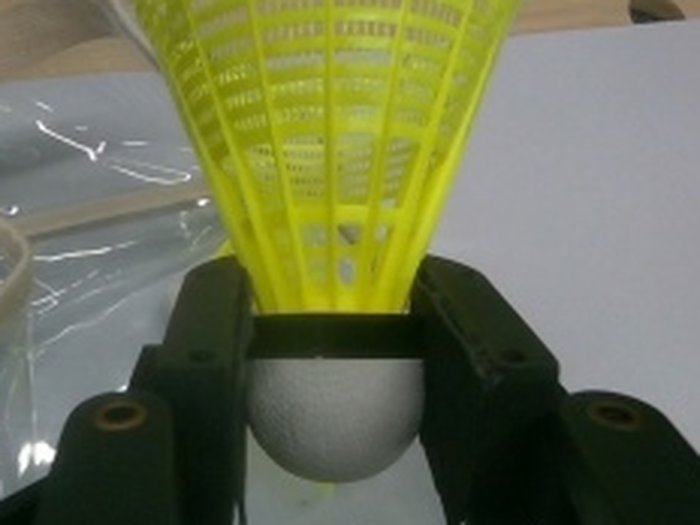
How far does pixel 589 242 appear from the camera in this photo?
0.408 m

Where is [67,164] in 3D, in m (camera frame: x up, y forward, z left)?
(0.052, 0.327, 0.148)

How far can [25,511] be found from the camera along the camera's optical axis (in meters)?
0.064

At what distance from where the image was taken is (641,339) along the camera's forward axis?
0.393 m

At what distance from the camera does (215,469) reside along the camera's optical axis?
0.247 feet

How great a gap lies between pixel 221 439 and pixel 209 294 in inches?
0.93

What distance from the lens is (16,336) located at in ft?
0.955

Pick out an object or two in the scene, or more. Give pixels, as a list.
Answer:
- yellow shuttlecock (336, 107)

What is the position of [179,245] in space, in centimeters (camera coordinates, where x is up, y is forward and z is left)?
(0.9, 33.0, 8.8)

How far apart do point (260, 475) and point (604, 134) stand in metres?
0.308

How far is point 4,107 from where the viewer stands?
32.8cm

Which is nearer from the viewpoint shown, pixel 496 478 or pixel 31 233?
pixel 496 478

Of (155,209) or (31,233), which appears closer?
(31,233)

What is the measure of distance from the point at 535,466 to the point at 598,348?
0.325m

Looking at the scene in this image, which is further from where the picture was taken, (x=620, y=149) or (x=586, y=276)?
(x=620, y=149)

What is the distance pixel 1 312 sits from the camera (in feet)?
0.518

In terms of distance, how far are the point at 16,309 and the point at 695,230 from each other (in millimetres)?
407

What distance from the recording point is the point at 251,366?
0.290 ft
